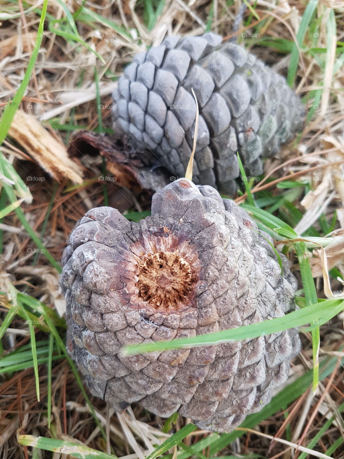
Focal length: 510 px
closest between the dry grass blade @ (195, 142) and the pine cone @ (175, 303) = the pine cone
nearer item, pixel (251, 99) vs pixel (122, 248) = pixel (122, 248)
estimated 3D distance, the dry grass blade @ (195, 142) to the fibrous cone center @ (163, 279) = 60 millimeters
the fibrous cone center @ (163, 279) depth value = 157 millimeters
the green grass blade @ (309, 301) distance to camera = 177 millimeters
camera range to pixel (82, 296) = 157 millimeters
